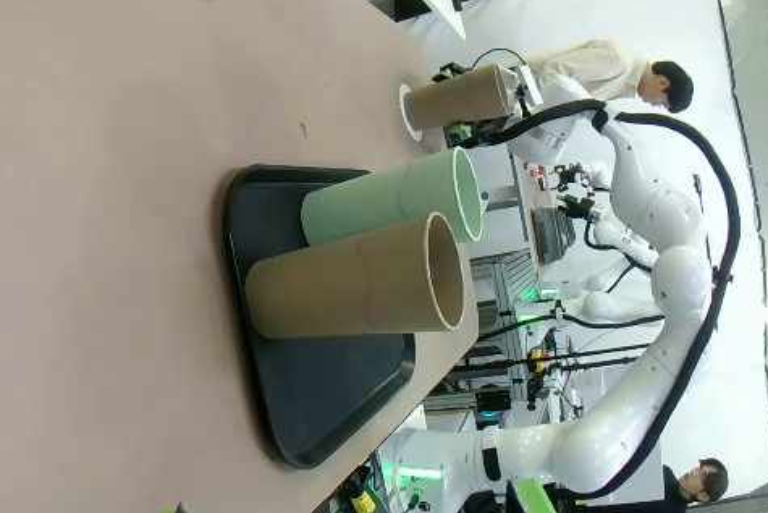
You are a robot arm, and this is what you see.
Whats the length of the tan cup seen at column 388, row 280
[1] 0.513 meters
[2] 0.294 meters
[3] 0.896 meters
[4] 0.169 meters
[4] 0.169 meters
Width of the tan cup seen at column 388, row 280 please.
[1] 0.021 meters
[2] 0.038 meters
[3] 0.070 meters
[3] 0.070 meters
Which is at a greater distance from the camera, the black tray or the tan cup seen at column 388, row 280?
[1] the black tray
[2] the tan cup
[1] the black tray
